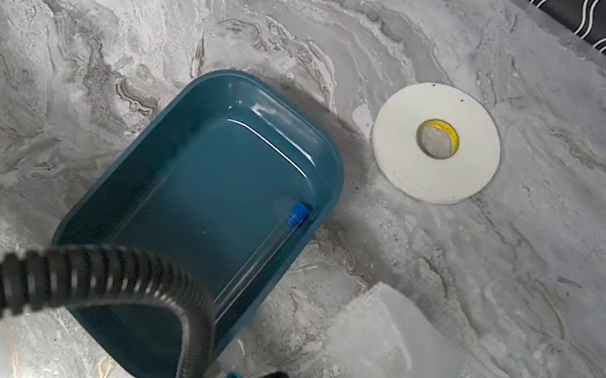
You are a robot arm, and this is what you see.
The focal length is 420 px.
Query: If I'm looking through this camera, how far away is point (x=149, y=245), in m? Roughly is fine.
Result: I'd say 0.38 meters.
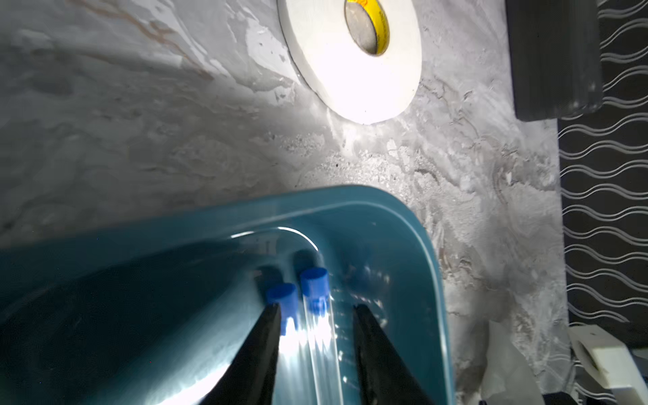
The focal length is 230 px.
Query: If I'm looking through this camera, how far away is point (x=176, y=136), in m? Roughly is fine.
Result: I'd say 0.10 meters.
